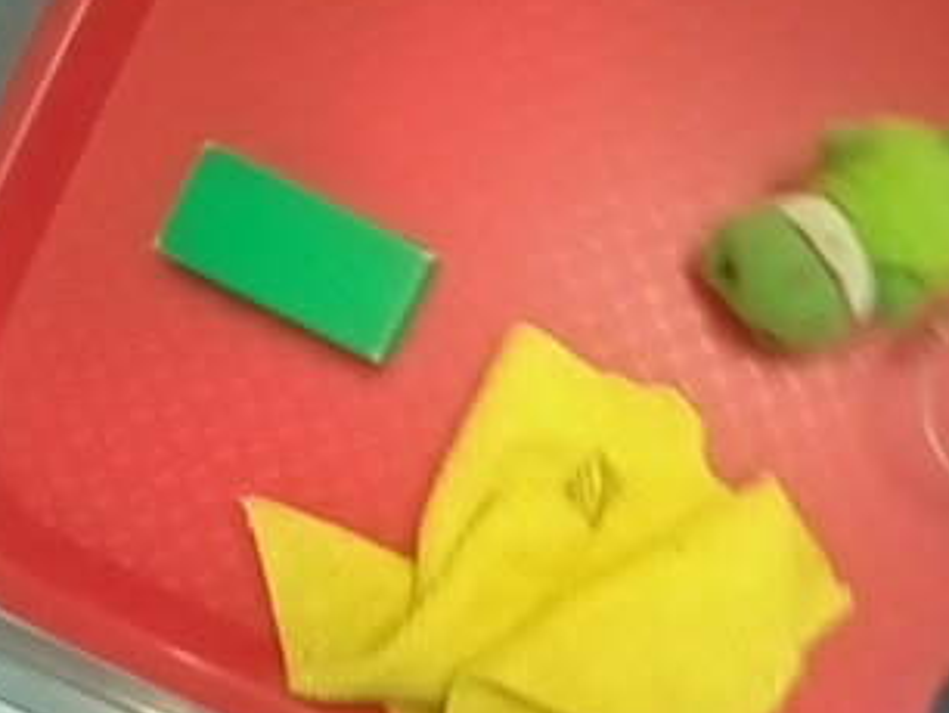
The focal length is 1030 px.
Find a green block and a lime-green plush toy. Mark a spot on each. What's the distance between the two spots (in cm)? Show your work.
Green block: pixel (246, 227), depth ≈ 23.7 cm
Lime-green plush toy: pixel (888, 227), depth ≈ 21.6 cm
Difference across the image ≈ 14.2 cm
Depth difference = 23.7 - 21.6 = 2.1 cm
Distance = √(difference across the image² + depth difference²) = √(14.2² + 2.1²) = 14.4 cm
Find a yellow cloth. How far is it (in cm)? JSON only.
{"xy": [606, 596], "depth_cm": 22.5}
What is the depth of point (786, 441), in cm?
24.8
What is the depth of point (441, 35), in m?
0.253
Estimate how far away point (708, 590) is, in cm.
22.9
